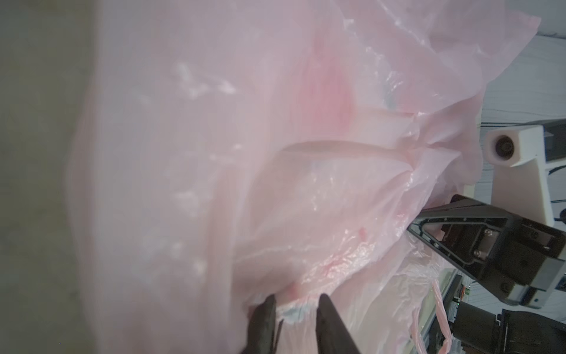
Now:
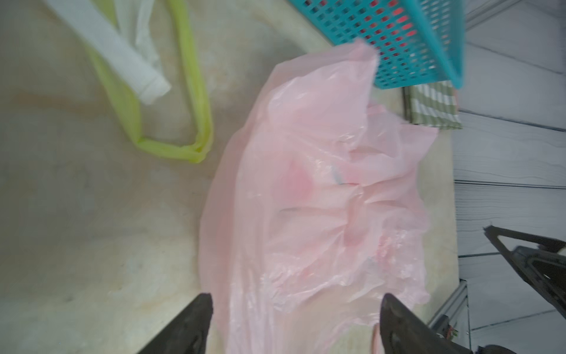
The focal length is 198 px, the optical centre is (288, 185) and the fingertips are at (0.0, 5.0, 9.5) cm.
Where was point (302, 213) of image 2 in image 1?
[342, 152]
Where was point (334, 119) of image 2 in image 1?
out of view
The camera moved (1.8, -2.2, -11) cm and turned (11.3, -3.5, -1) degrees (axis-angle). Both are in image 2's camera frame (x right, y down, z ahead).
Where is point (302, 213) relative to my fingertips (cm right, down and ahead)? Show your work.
Same point in image 1: (342, 152)
Lens distortion: small
Corrected for the turn = (342, 152) rotated by (-11.3, 3.5, 1) degrees = (355, 192)
Disparity in x = 355 − 302 = 53 px
Pixels from centre = 355 − 288 = 67 px
Depth = (focal length × move right − pixels from centre × move ahead) ÷ disparity = (198 × 1.8 − 67 × (-11)) ÷ 53 = (356.4 − (-737)) ÷ 53 = 1093.4 ÷ 53 = 20.6 cm
Right of the camera ≈ 1.4 cm
Down from the camera ≈ 2.7 cm
From the fingertips = (right, down, depth) − fingertips = (1.4, 2.7, 20.6) − (0.0, 5.0, 9.5) = (1.4, -2.3, 11.1) cm
Between the fingers? no
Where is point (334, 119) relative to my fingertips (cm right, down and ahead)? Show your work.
Same point in image 1: out of view, so can't triangulate
Depth by eye ≈ 18.0 cm
Right of the camera ≈ 4.1 cm
Down from the camera ≈ -5.6 cm
From the fingertips = (right, down, depth) − fingertips = (4.1, -5.6, 18.0) − (0.0, 5.0, 9.5) = (4.1, -10.6, 8.5) cm
Between the fingers? no
